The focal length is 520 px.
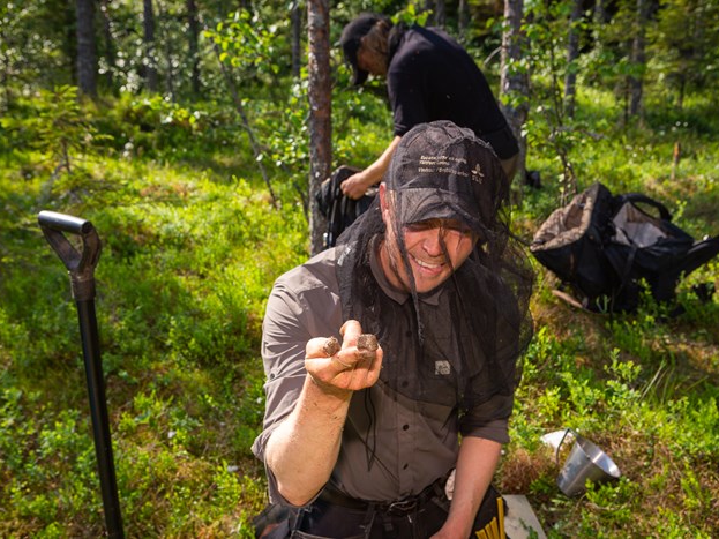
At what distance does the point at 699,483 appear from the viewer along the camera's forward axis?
122 inches

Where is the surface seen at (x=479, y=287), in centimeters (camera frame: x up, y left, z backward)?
(-7, -47, -201)

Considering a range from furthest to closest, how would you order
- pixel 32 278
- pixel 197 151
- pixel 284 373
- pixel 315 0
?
pixel 197 151, pixel 32 278, pixel 315 0, pixel 284 373

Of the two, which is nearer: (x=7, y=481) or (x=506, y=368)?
(x=506, y=368)

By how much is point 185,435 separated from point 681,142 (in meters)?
12.3

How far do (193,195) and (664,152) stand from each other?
940 centimetres

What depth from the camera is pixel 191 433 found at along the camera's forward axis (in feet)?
12.1

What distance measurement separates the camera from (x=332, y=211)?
3612mm

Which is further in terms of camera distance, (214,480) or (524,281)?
(214,480)

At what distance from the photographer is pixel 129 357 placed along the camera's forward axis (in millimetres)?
4421

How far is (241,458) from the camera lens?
3.53 meters

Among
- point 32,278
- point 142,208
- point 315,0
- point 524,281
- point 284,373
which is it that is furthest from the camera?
point 142,208

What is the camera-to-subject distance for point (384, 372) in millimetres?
1862

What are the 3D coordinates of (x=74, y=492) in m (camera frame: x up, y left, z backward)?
(-1.39, 1.78, -3.24)

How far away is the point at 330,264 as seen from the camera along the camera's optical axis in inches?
82.1

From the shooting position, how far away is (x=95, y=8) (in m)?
17.2

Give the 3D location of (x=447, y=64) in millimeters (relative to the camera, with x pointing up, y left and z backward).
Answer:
(1465, -626, -3695)

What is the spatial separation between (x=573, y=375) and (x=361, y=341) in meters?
3.17

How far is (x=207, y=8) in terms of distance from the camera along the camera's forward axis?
17.4 m

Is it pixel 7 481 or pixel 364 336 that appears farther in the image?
pixel 7 481

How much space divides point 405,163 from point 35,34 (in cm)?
1695

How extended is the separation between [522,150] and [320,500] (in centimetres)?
565

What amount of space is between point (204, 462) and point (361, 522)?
1742 mm
